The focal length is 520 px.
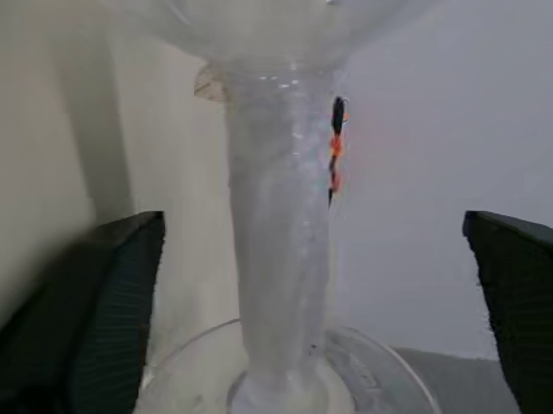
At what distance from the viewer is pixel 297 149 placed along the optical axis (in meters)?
0.087

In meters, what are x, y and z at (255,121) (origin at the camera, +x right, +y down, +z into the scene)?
(-0.004, -0.014, 0.085)

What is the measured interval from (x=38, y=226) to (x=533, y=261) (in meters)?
0.077

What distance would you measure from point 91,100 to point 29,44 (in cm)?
1.8

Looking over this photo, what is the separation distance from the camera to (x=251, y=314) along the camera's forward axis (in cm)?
10.2

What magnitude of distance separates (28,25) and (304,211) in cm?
5.2

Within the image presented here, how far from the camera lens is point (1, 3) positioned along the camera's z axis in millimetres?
69

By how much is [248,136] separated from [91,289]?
3.5cm

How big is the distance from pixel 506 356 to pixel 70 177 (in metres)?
0.080

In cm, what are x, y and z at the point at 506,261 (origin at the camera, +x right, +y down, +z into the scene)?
(3.9, 0.9, 8.9)

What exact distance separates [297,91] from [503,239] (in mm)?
44

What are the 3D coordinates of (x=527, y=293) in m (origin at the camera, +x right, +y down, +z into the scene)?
(0.039, 0.014, 0.083)

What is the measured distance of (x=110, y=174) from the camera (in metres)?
0.099

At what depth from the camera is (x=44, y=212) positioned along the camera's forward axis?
0.081 m

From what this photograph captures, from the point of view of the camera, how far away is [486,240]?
97mm

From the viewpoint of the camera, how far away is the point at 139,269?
0.272 feet

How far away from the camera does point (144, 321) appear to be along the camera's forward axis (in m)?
0.086

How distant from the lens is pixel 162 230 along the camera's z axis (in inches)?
4.01
